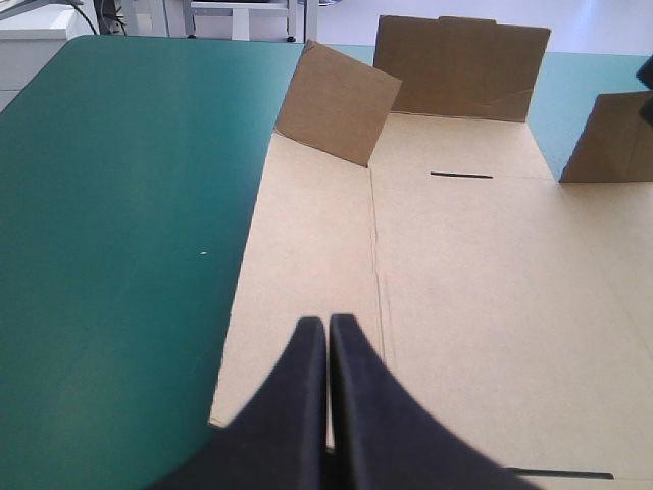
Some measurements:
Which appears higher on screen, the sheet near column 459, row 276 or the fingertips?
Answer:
The sheet near column 459, row 276.
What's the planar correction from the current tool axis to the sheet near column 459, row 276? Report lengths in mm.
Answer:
Right 105 mm, then down 104 mm.
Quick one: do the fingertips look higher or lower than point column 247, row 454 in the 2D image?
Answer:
Higher.
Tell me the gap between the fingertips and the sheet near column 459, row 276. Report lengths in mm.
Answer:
284 mm.
